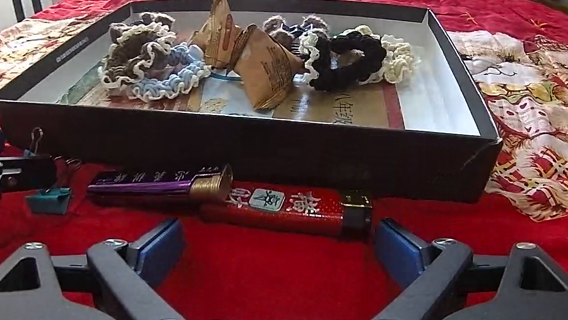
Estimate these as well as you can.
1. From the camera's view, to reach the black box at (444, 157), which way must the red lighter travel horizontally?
right
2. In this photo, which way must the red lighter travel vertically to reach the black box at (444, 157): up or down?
up
